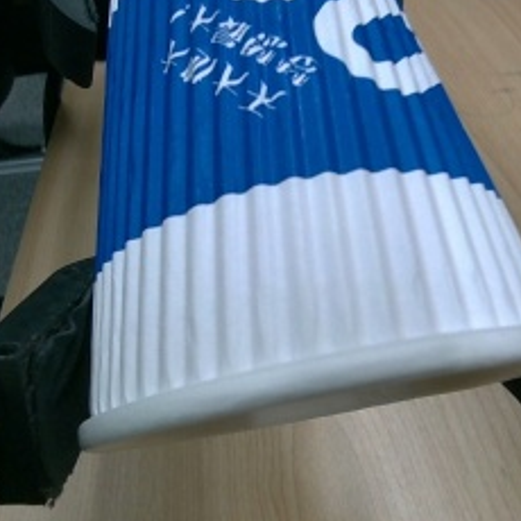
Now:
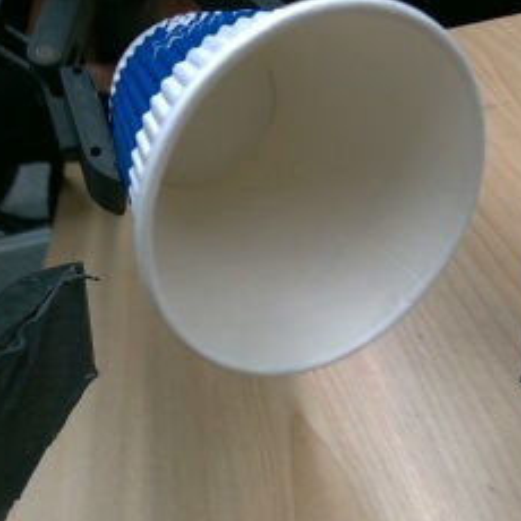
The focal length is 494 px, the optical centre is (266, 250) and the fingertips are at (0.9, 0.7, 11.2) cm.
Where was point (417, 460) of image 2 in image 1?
[428, 436]
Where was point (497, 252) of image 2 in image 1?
out of view
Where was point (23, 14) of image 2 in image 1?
out of view
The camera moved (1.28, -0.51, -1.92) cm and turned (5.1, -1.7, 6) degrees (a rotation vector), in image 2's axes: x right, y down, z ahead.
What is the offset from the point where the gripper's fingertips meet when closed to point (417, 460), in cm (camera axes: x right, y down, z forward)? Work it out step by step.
In image 1: (428, 436)
Lens distortion: small
With the camera's turn undone = (428, 436) rotated by (-5.1, 1.7, -6) degrees = (473, 470)
Parallax in x = 473 - 417 = 56 px
Pixels from centre = 473 - 266 = 207 px
Depth = (focal length × move right - pixels from centre × move ahead) / parallax = (494 × 1.28 - 207 × (-1.92)) / 56 = (632.32 - (-397.44)) / 56 = 1029.76 / 56 = 18.4 cm
Right of the camera = (x - centre x) × depth / focal length = (417 - 266) × 18.4 / 494 = 5.6 cm
Down from the camera = (y - centre y) × depth / focal length = (460 - 250) × 18.4 / 494 = 7.8 cm
From the fingertips = (right, down, depth) - fingertips = (5.6, 7.8, 18.4) - (0.9, 0.7, 11.2) = (4.7, 7.1, 7.2) cm
If I closed now, would that point be between the fingertips? no
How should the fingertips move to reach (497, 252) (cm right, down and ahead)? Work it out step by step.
In image 1: out of view, so can't triangulate
Depth by eye ≈ 25.7 cm
Right of the camera = (x - centre x) × depth / focal length = (497 - 266) × 25.7 / 494 = 12.0 cm
Down from the camera = (y - centre y) × depth / focal length = (252 - 250) × 25.7 / 494 = 0.1 cm
From the fingertips = (right, down, depth) - fingertips = (12.0, 0.1, 25.7) - (0.9, 0.7, 11.2) = (11.1, -0.6, 14.5) cm
If I closed now, would that point be between the fingertips? no
